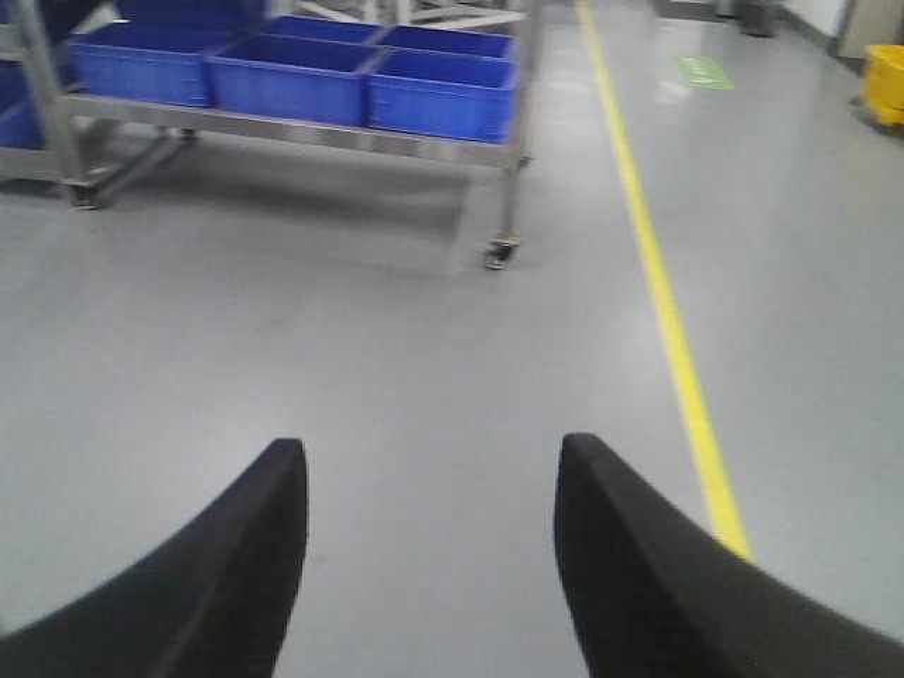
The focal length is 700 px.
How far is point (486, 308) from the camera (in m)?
2.014
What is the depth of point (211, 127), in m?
2.123
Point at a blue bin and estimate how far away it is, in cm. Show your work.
Location: (444, 95)
Opposite edges: (370, 87), (512, 102)
Size in pixels = √((512 - 370)² + (102 - 87)²) = 143 px
Real size ≈ 41.4 cm
Depth = focal length · real size / size in pixels = 700 · 41.4 / 143 = 202.7 cm
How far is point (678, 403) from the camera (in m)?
1.716
